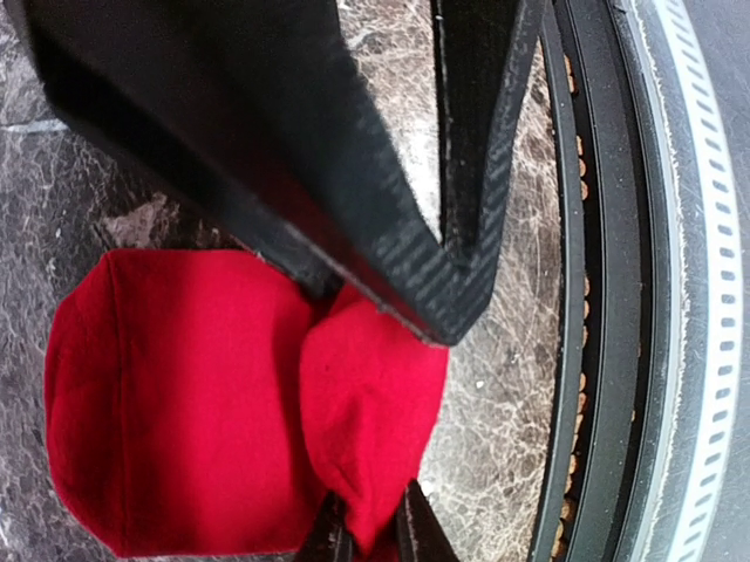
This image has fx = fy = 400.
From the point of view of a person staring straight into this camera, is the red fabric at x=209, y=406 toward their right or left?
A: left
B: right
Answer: B
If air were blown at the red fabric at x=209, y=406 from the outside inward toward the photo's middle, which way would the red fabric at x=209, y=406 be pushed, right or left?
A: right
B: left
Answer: A
